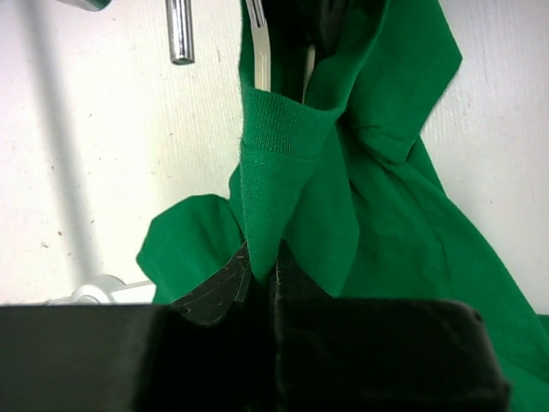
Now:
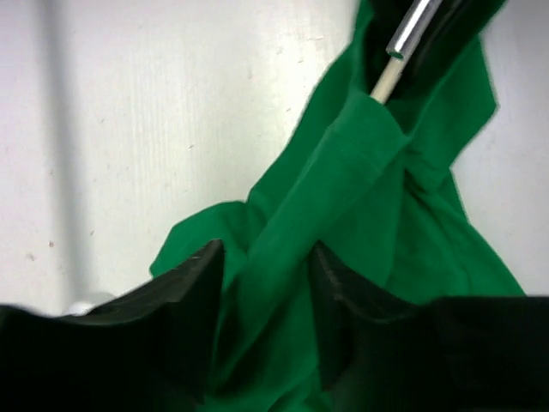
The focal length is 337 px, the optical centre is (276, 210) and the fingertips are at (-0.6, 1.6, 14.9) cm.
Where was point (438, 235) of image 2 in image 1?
[412, 207]
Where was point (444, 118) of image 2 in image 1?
[403, 80]
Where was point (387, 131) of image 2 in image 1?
[297, 117]
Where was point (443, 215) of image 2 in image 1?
[414, 186]
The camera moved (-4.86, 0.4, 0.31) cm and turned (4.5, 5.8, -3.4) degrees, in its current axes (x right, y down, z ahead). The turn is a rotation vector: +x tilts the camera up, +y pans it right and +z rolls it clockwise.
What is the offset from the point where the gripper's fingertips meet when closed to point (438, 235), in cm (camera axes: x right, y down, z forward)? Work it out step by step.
In image 1: (412, 207)
Lens distortion: small
With the camera's turn undone = (412, 207) rotated by (-4.5, -5.8, 3.4) degrees = (373, 240)
Disparity in x = 373 - 438 = -65 px
Pixels from centre = 373 - 276 = 97 px
Depth = (focal length * move right - pixels from centre * move ahead) / disparity = (337 * (-4.86) - 97 * 0.31) / (-65) = (-1637.82 - 30.07) / (-65) = -1667.89 / (-65) = 25.7 cm
Right of the camera = (x - centre x) * depth / focal length = (438 - 276) * 25.7 / 337 = 12.4 cm
Down from the camera = (y - centre y) * depth / focal length = (235 - 210) * 25.7 / 337 = 1.9 cm
Offset = (right, down, depth) - fingertips = (12.4, 1.9, 25.7) - (-0.6, 1.6, 14.9) = (13.0, 0.3, 10.8) cm
Between the fingers? no
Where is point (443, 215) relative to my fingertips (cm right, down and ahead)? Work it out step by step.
In image 1: (414, 186)
Lens distortion: small
With the camera's turn undone = (414, 186) rotated by (-4.5, -5.8, 3.4) degrees = (376, 220)
Disparity in x = 376 - 443 = -67 px
Pixels from centre = 376 - 276 = 100 px
Depth = (focal length * move right - pixels from centre * move ahead) / disparity = (337 * (-4.86) - 100 * 0.31) / (-67) = (-1637.82 - 31) / (-67) = -1668.82 / (-67) = 24.9 cm
Right of the camera = (x - centre x) * depth / focal length = (443 - 276) * 24.9 / 337 = 12.3 cm
Down from the camera = (y - centre y) * depth / focal length = (215 - 210) * 24.9 / 337 = 0.4 cm
Offset = (right, down, depth) - fingertips = (12.3, 0.4, 24.9) - (-0.6, 1.6, 14.9) = (12.9, -1.2, 10.0) cm
Between the fingers? no
